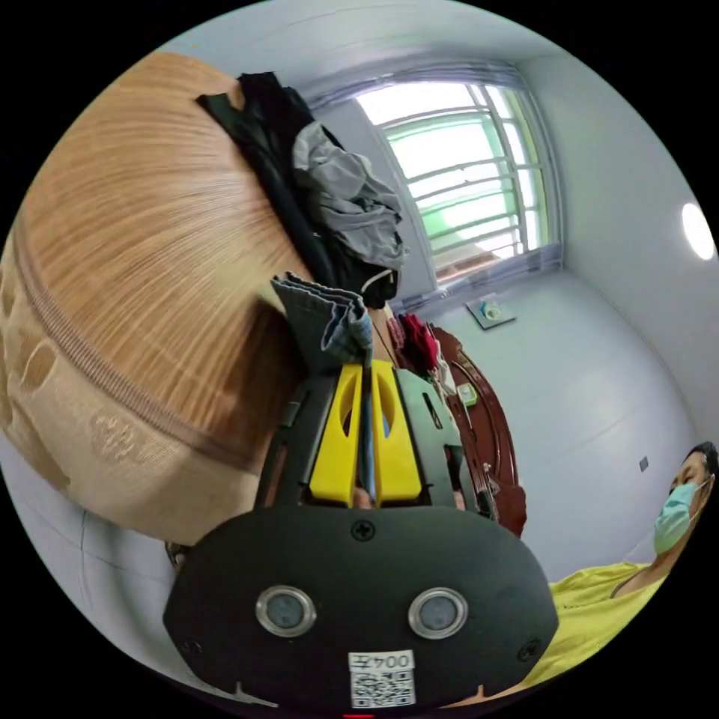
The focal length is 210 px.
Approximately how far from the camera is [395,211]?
3.348 feet

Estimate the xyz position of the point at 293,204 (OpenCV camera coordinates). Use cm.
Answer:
(-23.2, -55.6, 57.8)

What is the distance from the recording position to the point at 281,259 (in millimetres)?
480

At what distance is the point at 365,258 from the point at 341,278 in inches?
10.72

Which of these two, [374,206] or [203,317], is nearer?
[203,317]

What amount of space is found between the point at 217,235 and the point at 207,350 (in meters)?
0.225

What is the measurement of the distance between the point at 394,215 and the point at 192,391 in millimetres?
1321

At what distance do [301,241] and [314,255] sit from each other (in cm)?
6.5

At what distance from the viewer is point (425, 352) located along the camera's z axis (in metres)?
1.929

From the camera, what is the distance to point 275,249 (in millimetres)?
466

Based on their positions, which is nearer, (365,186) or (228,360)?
(228,360)

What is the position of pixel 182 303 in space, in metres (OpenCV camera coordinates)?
(-0.211, -0.074, 0.189)

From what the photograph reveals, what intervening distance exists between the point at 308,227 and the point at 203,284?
0.546 metres

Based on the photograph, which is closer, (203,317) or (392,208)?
(203,317)

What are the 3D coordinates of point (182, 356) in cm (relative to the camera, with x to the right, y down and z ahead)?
(-18.9, -1.1, 17.6)

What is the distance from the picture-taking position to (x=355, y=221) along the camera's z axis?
2.605ft

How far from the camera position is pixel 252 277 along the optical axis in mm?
342

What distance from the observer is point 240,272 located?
1.025 ft

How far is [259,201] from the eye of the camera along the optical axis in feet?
1.491

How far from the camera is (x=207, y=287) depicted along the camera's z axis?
232 millimetres

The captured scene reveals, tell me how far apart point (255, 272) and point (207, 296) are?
0.510 feet
